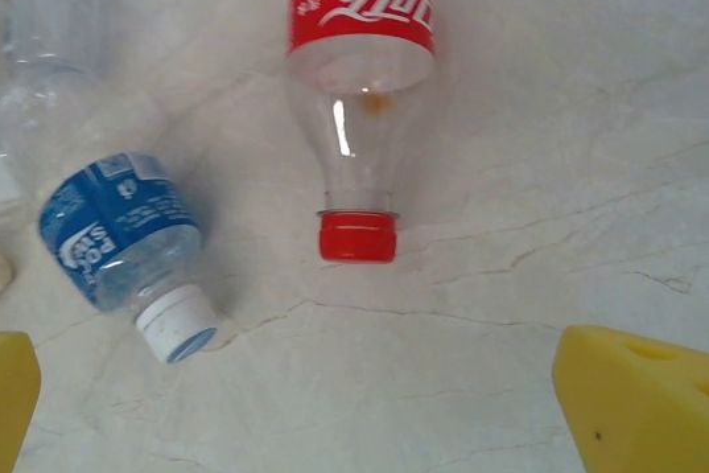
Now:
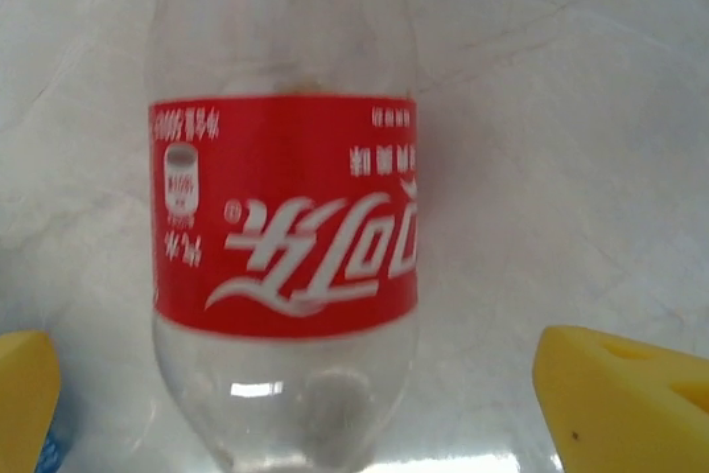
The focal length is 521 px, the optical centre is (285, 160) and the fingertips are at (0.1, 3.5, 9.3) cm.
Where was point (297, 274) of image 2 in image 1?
[366, 3]
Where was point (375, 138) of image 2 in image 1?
out of view
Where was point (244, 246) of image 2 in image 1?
out of view
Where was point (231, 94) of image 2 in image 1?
out of view
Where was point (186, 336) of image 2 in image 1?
[309, 49]
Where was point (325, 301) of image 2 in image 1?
[380, 17]
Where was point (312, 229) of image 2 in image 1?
out of view
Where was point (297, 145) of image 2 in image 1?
out of view
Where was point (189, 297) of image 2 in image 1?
[312, 26]
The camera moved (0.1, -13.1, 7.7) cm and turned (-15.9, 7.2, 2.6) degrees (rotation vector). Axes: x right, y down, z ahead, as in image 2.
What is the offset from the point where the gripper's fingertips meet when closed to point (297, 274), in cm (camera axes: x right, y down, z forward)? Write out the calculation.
Same point in image 1: (366, 3)
Lens distortion: small
Corrected for the turn = (366, 3) rotated by (15.9, -7.2, -2.6) degrees = (294, -174)
Parallax in y = -174 - 274 = -448 px
Pixels from centre = -174 - 160 = -334 px
Depth = (focal length * move down - pixels from centre * move ahead) / parallax = (521 * (-13.1) - (-334) * 7.7) / (-448) = (-6825.1 - (-2571.8)) / (-448) = -4253.3 / (-448) = 9.5 cm
Right of the camera = (x - centre x) * depth / focal length = (297 - 285) * 9.5 / 521 = 0.2 cm
Down from the camera = (y - centre y) * depth / focal length = (274 - 160) * 9.5 / 521 = 2.1 cm
From the fingertips = (right, down, depth) - fingertips = (0.2, 2.1, 9.5) - (0.1, 3.5, 9.3) = (0.1, -1.4, 0.2) cm
Would the fingertips close on that exact spot? maybe
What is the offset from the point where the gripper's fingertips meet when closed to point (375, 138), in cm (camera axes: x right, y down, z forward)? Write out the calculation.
Same point in image 1: out of view, so can't triangulate
Depth: about 9.9 cm
Right of the camera = (x - centre x) * depth / focal length = (375 - 285) * 9.9 / 521 = 1.7 cm
Down from the camera = (y - centre y) * depth / focal length = (138 - 160) * 9.9 / 521 = -0.4 cm
From the fingertips = (right, down, depth) - fingertips = (1.7, -0.4, 9.9) - (0.1, 3.5, 9.3) = (1.6, -3.9, 0.6) cm
Would the fingertips close on that exact spot? no
